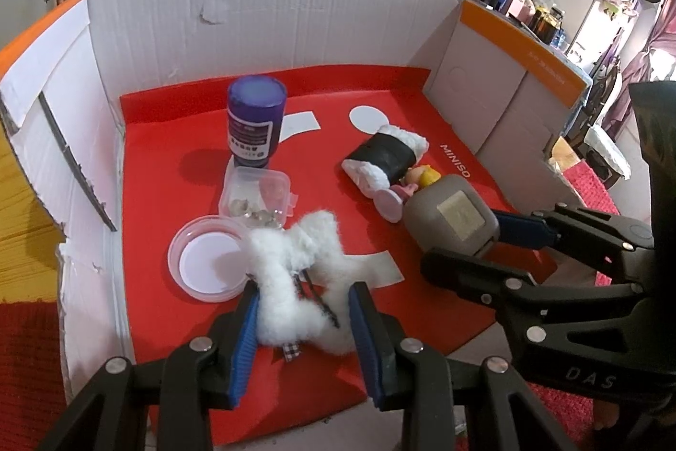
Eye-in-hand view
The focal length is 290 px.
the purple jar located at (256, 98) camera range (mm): 119
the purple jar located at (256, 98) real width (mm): 24
